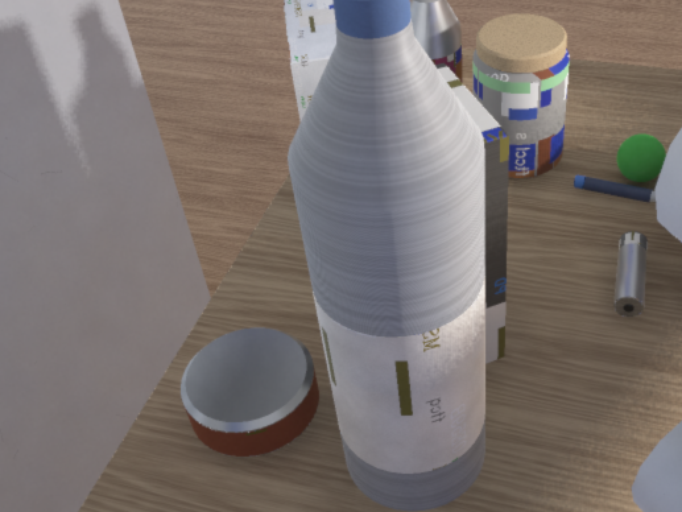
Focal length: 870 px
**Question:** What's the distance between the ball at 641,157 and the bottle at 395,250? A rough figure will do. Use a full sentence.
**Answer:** The 3D distance between the ball at 641,157 and the bottle at 395,250 comes to 0.39 metres.

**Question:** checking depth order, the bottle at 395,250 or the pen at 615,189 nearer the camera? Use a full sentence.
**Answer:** Comparing the bottle at 395,250 and the pen at 615,189, the smaller distance from the camera belongs to the bottle.

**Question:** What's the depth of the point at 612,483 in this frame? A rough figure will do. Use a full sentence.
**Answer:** Relative to the camera, the point at 612,483 sits at a depth of 0.51 metres.

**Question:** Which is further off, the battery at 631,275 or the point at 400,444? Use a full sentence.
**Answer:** Given the battery at 631,275 and the point at 400,444, the farther one from the lens is the battery at 631,275.

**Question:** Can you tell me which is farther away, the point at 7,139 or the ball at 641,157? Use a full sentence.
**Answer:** Of the point at 7,139 and the ball at 641,157, the more remote from the camera is the point at 7,139.

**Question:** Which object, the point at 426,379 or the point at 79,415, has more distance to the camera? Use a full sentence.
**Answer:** Of the pair the point at 426,379 and the point at 79,415, the one farther out is the point at 79,415.

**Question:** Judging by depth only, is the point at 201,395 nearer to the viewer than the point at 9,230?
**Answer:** Yes.

